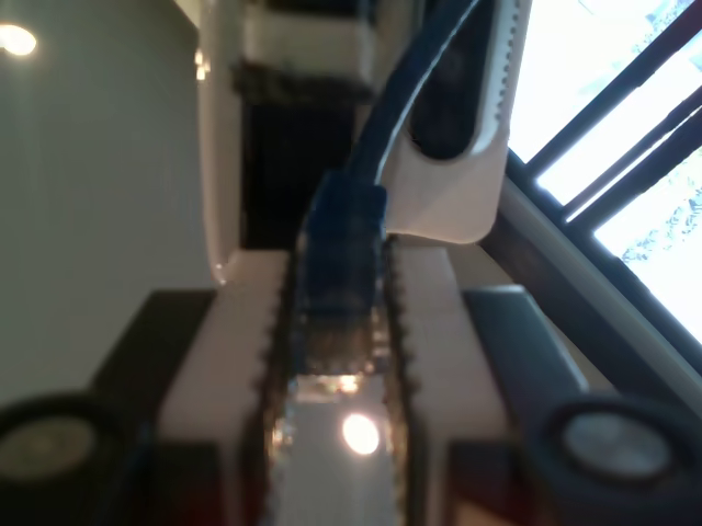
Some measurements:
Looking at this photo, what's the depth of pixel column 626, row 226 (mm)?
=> 2094 millimetres
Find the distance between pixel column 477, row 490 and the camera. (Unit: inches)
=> 2.7 inches
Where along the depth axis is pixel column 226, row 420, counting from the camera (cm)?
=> 7.8 centimetres
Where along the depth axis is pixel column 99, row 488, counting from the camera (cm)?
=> 6.8 centimetres
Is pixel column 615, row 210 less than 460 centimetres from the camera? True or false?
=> true
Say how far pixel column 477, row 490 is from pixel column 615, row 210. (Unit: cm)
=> 217.4 centimetres
